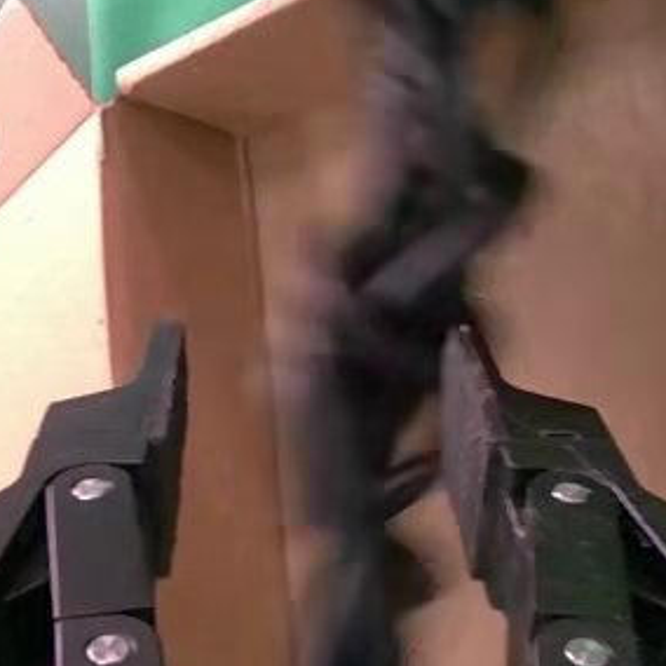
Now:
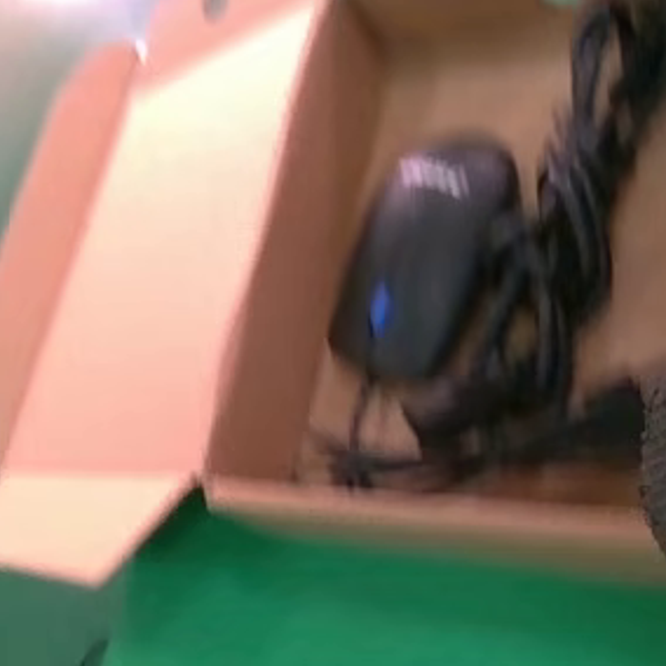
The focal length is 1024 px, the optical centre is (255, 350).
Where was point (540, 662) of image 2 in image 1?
out of view
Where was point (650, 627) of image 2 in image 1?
out of view
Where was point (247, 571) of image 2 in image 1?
out of view
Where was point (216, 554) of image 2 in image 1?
out of view
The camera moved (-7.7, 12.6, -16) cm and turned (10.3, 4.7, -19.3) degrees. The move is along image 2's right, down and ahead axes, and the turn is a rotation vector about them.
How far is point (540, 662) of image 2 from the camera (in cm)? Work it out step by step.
Match in image 1: out of view, so can't triangulate
Depth ≈ 34.0 cm
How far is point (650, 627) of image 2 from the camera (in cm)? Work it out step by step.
Match in image 1: out of view, so can't triangulate
Depth ≈ 32.6 cm
